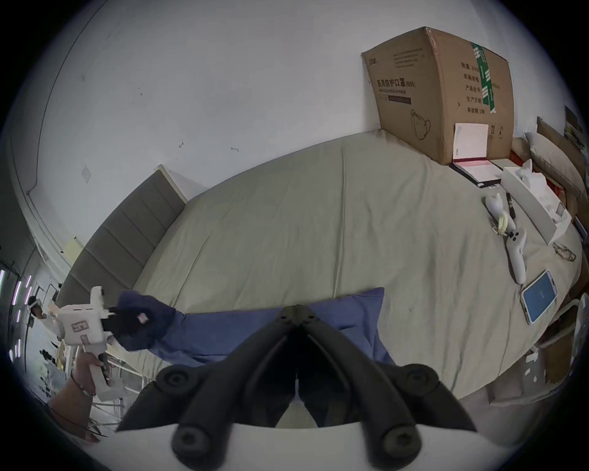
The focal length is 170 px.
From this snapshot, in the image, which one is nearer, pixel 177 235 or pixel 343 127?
pixel 177 235

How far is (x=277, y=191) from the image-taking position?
666 millimetres

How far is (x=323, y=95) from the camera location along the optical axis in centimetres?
77.0

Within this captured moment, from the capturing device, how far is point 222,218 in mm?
693

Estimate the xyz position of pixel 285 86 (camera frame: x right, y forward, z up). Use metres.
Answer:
(-0.052, 0.734, 0.830)

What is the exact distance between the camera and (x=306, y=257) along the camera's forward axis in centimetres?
38.6

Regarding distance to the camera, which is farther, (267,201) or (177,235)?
(177,235)

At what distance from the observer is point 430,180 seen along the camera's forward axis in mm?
409

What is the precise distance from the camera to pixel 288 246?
431mm

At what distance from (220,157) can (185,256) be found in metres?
0.738

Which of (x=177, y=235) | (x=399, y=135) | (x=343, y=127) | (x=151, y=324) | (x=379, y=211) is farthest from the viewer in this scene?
(x=343, y=127)

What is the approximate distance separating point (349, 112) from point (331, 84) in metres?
0.201

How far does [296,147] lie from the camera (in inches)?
39.17

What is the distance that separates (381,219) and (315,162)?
1.592 ft

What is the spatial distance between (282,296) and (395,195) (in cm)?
39.1

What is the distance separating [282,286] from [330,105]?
999mm

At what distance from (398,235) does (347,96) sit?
912mm

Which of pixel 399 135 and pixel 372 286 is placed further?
pixel 399 135

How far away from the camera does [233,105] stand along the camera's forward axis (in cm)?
79.6

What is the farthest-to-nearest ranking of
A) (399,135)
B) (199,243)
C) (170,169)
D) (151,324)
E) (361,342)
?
(170,169) → (399,135) → (199,243) → (151,324) → (361,342)

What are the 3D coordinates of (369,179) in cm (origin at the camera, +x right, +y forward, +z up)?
(24.1, 51.2, 18.2)

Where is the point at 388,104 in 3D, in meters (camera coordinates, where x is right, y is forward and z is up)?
(0.485, 0.645, 0.677)

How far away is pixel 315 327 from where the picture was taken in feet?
0.250
